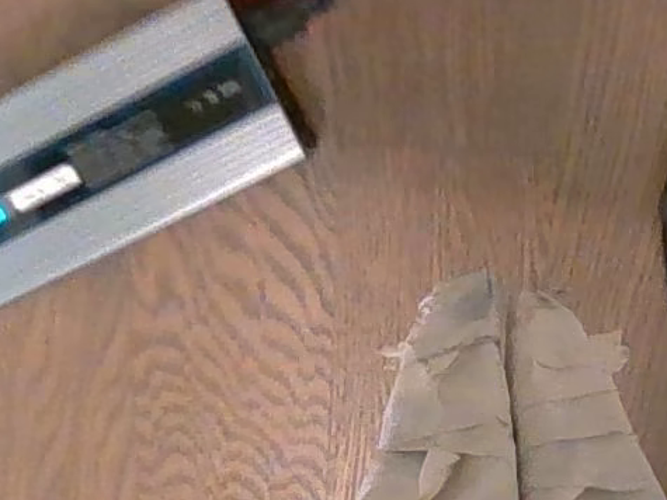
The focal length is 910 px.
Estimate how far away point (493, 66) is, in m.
0.553
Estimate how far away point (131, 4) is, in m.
0.545
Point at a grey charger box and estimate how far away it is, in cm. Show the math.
Pixel: (152, 125)
Edge pixels: (54, 70), (144, 235)
Size in the image = √((144 − 54)² + (235 − 70)²) = 188 px
Real size ≈ 10.2 cm
Distance from the camera = focal length × real size / size in the image = 910 × 10.2 / 188 = 49.4 cm
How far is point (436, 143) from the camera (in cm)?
56.9
